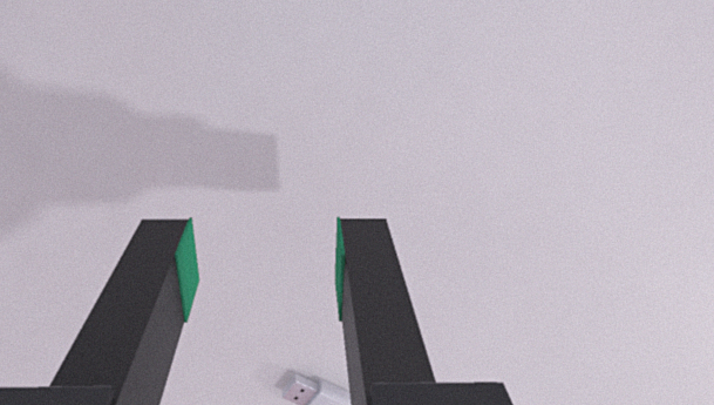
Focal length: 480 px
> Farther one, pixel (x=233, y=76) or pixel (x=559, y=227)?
Pixel (x=559, y=227)
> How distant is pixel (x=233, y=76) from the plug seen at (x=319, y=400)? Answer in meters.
0.15 m
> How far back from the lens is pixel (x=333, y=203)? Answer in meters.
0.19 m
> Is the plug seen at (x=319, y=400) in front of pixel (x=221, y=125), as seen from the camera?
No
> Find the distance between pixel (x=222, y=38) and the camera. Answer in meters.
0.16 m
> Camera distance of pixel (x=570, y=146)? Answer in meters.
0.19 m
